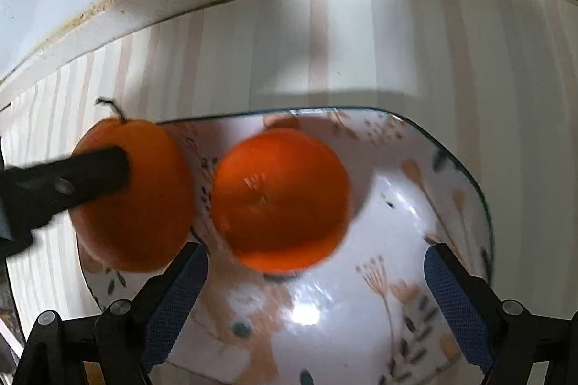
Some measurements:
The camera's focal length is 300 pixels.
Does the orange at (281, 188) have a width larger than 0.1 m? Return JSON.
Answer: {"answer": false}
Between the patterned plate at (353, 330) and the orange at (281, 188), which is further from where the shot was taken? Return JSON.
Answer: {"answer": "patterned plate"}
